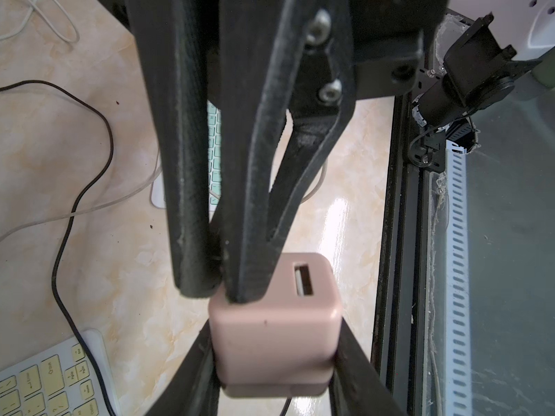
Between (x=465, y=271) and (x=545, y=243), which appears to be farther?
(x=545, y=243)

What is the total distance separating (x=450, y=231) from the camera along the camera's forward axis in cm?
36.3

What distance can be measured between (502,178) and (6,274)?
27.75 inches

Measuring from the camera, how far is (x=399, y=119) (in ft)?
1.336

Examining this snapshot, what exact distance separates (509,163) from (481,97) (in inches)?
8.05

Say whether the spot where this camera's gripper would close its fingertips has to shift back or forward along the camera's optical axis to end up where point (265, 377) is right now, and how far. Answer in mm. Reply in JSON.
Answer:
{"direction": "back", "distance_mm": 21}

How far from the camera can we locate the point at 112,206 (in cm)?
27.1

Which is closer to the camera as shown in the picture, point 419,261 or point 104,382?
point 104,382

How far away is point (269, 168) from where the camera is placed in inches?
1.99

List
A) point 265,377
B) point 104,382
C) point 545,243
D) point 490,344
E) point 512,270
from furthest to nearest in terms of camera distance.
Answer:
point 545,243, point 512,270, point 490,344, point 104,382, point 265,377

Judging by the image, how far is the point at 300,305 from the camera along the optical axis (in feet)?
0.221

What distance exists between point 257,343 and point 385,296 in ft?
0.980

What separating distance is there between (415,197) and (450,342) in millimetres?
188

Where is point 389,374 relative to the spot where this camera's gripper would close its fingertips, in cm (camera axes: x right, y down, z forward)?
(13.7, 14.1, 19.5)

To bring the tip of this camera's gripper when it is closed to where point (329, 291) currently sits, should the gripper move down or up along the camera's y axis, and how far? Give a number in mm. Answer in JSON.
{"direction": "up", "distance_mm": 24}

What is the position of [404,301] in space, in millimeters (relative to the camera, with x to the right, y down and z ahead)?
(169, 116, 320)

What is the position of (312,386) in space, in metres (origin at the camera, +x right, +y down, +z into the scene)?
(0.011, 0.056, 0.080)

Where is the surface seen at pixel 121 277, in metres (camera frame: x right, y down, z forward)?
(-0.174, 0.072, 0.255)

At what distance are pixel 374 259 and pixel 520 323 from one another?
0.768 feet

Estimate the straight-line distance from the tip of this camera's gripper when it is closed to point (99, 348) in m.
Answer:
0.239

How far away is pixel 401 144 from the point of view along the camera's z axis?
0.391 m

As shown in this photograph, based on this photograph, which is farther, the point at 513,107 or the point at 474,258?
the point at 513,107

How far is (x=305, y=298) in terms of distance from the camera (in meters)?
0.069

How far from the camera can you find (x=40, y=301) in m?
0.233

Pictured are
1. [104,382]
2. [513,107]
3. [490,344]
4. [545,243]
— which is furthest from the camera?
[513,107]

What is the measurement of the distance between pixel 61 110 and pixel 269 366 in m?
0.385

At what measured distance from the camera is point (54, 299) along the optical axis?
236 millimetres
